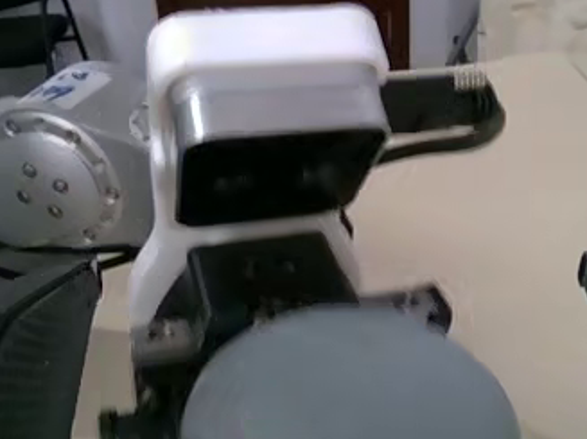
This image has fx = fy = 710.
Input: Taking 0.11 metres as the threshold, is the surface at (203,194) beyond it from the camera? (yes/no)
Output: Yes
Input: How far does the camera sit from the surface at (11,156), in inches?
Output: 10 inches
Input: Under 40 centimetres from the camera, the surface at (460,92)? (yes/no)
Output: Yes
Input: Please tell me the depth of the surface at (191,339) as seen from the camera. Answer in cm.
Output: 15 centimetres
